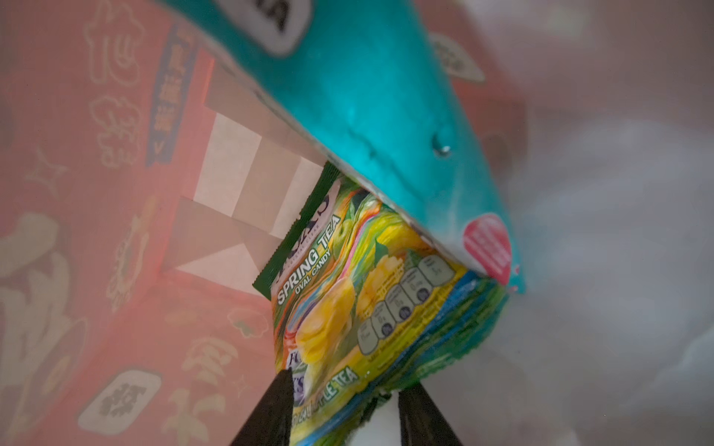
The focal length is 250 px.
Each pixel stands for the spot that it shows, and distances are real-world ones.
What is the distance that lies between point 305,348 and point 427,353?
0.059 meters

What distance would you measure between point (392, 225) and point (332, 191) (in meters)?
0.055

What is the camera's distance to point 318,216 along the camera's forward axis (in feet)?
0.469

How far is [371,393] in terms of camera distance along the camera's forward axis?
0.264 ft

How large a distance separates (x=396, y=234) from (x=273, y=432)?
6.8 cm

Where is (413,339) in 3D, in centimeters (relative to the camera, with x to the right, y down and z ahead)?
(2.0, 2.9, 7.5)

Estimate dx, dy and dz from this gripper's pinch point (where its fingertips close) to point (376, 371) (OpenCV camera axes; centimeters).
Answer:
(0.9, -1.0, -1.5)

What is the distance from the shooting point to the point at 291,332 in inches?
4.93

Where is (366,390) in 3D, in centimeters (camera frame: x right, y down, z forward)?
(0.6, 4.7, 8.1)

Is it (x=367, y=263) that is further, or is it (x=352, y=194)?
(x=352, y=194)

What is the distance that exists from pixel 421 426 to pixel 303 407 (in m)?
0.051

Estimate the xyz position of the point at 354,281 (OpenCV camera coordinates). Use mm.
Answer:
(3, 18, 102)

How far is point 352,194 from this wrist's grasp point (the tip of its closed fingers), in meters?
0.074

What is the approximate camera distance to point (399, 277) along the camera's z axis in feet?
0.277

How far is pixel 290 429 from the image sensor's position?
8.8 centimetres

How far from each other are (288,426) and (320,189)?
0.109m

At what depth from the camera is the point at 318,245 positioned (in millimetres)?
135

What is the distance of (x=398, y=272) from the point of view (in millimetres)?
86

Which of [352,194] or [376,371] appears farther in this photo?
[352,194]

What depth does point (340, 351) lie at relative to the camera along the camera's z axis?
9.5 cm

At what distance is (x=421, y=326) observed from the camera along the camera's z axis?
75mm
